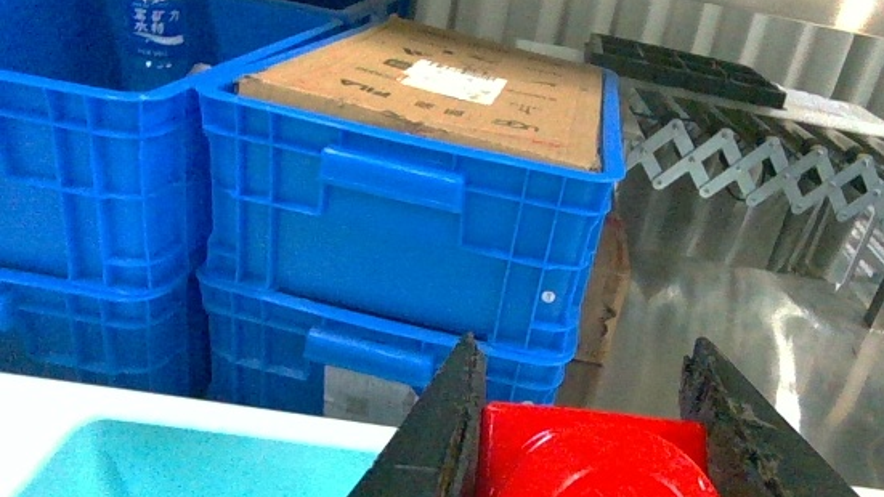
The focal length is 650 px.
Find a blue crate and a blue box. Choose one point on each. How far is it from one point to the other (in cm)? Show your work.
Blue crate: at (458, 239), depth ≈ 47.9 cm
Blue box: at (145, 340), depth ≈ 50.5 cm
Offset in the image plane ≈ 26.2 cm
Depth offset = 50.5 - 47.9 = 2.6 cm
Total distance = √(offset in the image plane² + depth offset²) = √(26.2² + 2.6²) = 26.3 cm
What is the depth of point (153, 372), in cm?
52.1
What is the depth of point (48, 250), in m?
0.476
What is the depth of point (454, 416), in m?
0.078
